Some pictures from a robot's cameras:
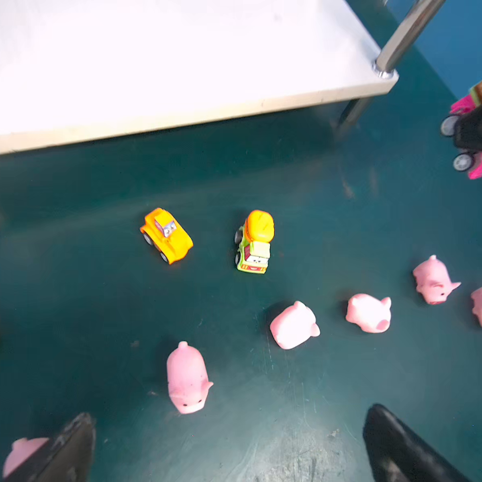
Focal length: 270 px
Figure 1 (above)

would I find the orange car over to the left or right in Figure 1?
left

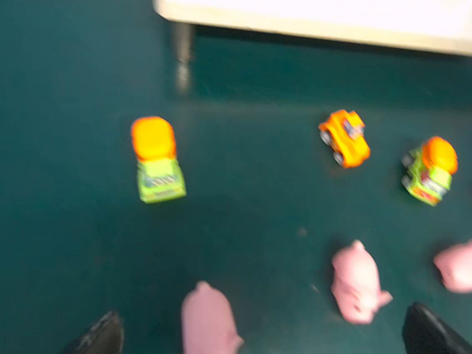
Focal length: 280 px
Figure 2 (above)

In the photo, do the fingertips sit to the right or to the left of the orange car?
left

